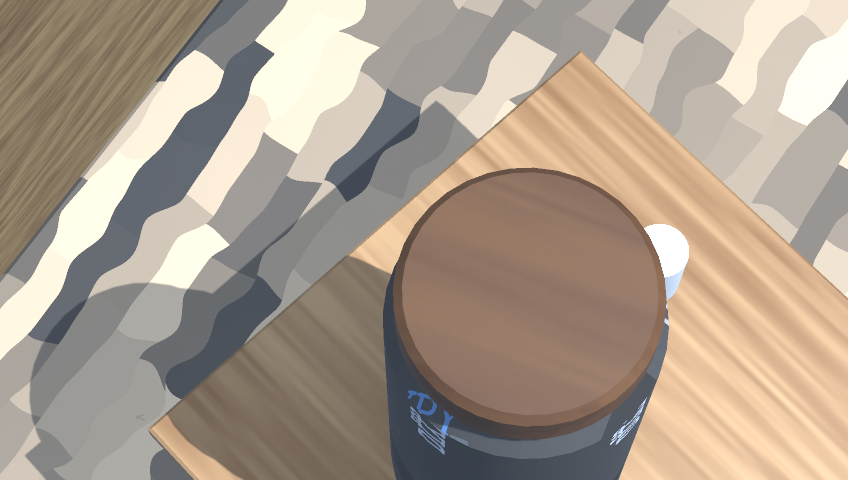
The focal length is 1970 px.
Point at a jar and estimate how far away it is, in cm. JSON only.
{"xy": [522, 332], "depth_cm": 42.9}
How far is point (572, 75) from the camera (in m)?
0.603
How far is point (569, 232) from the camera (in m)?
0.437
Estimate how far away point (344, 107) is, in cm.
72.0
